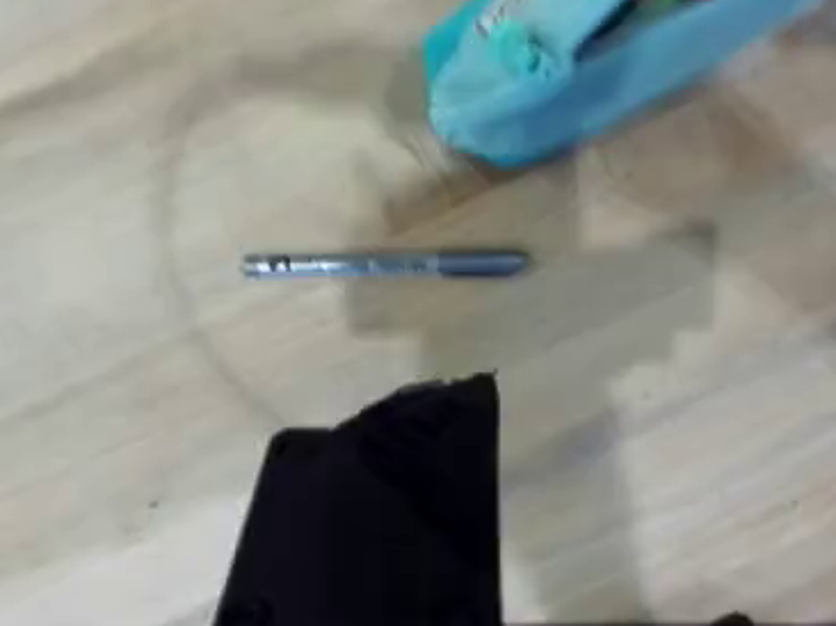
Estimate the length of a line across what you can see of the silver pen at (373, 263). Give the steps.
True size ≈ 14.5 cm
Opposite edges: (243, 263), (528, 263)
Size in pixels = 528 - 243 = 285 px
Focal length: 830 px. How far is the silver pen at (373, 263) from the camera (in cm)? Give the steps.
Distance = focal length · true size / size in pixels = 830 · 14.5 / 285 = 42.2 cm
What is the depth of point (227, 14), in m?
0.400
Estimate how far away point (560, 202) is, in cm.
43.5
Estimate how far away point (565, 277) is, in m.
0.444
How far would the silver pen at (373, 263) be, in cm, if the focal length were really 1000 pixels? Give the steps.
Distance = focal length · true size / size in pixels = 1000 · 14.5 / 285 = 50.9 cm
